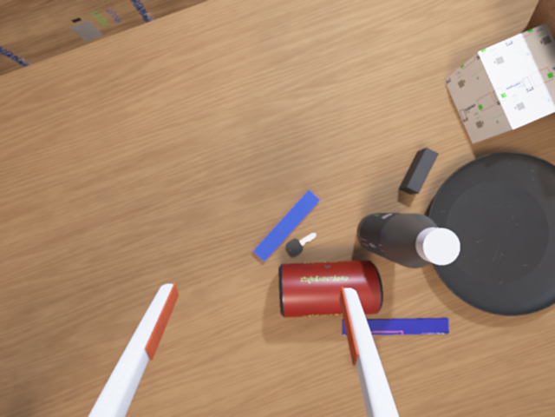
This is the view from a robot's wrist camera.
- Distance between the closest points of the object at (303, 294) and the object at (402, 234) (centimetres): 1.1
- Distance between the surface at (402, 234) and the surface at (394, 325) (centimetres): 18.5
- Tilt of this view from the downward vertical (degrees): 1
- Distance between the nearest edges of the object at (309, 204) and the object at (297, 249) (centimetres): 0.7
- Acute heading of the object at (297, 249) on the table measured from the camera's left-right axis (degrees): 32
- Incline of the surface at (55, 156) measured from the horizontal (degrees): 0
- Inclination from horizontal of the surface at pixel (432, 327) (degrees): 0
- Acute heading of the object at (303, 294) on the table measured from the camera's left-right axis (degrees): 3
